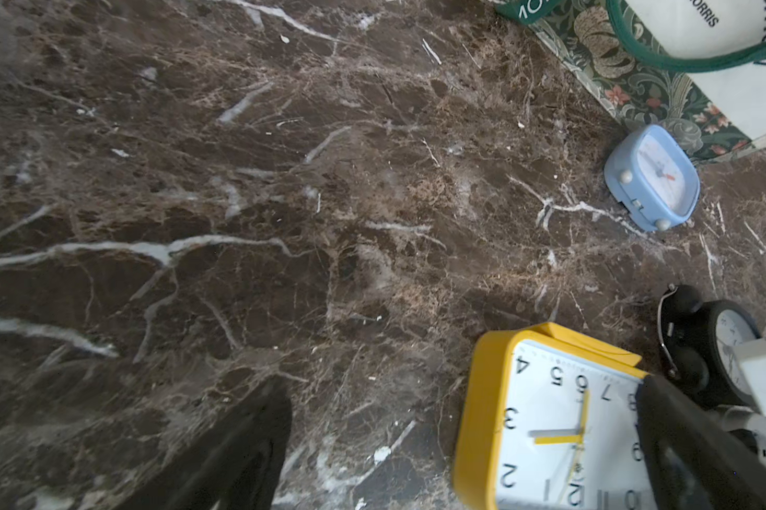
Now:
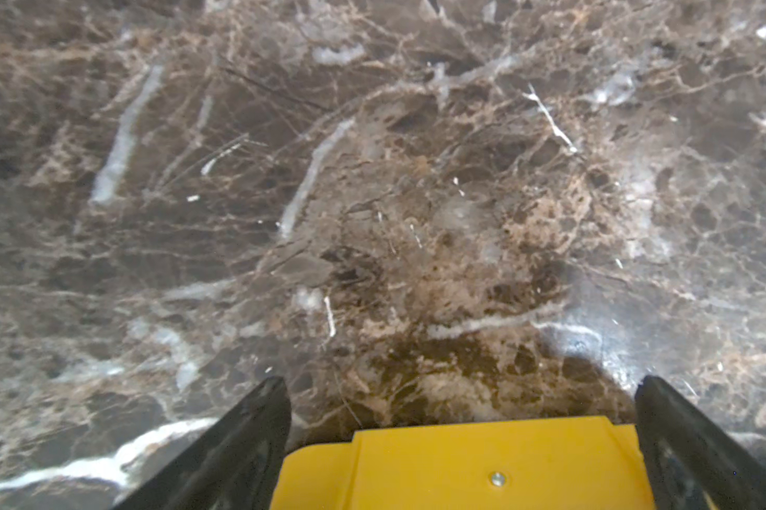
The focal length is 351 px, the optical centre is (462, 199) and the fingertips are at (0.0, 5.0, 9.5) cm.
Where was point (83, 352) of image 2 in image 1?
[178, 183]
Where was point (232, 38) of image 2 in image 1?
[308, 84]
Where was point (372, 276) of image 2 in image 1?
[344, 190]
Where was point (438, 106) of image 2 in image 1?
[386, 133]
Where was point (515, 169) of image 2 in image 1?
[414, 165]
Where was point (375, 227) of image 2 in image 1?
[350, 170]
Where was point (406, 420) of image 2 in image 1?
[345, 266]
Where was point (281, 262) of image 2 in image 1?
[302, 172]
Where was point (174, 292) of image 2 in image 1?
[243, 169]
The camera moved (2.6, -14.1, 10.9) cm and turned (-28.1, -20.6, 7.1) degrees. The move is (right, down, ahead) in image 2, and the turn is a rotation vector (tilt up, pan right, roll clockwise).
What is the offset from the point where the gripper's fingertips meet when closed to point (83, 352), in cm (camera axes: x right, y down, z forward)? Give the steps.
In image 1: (178, 183)
Lens distortion: small
With the camera's turn undone = (178, 183) rotated by (28.1, 20.6, -7.1) degrees = (317, 40)
Parallax in y = 40 - 352 = -312 px
Pixels from centre = 40 - 199 = -159 px
Depth = (focal length × move down - pixels from centre × move ahead) / parallax = (351 × (-14.1) - (-159) × 10.9) / (-312) = (-4949.1 - (-1733.1)) / (-312) = -3216 / (-312) = 10.3 cm
Right of the camera ≈ -11.2 cm
Down from the camera ≈ 4.2 cm
From the fingertips = (right, down, depth) - fingertips = (-11.2, 4.2, 10.3) - (0.0, 5.0, 9.5) = (-11.2, -0.8, 0.8) cm
If I closed now, would that point be between the fingertips? no
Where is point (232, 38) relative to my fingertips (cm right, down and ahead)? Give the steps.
In image 1: (308, 84)
Lens distortion: small
With the camera's turn undone = (308, 84) rotated by (28.1, 20.6, -7.1) degrees = (392, -117)
Parallax in x = 392 - 232 = 160 px
Pixels from centre = 392 - 462 = -70 px
Depth = (focal length × move right - pixels from centre × move ahead) / parallax = (351 × 2.6 - (-70) × 10.9) / 160 = (912.6 - (-763)) / 160 = 1675.6 / 160 = 10.5 cm
Right of the camera ≈ -6.9 cm
Down from the camera ≈ -4.5 cm
From the fingertips = (right, down, depth) - fingertips = (-6.9, -4.5, 10.5) - (0.0, 5.0, 9.5) = (-6.9, -9.5, 1.0) cm
If I closed now, would that point be between the fingertips? no
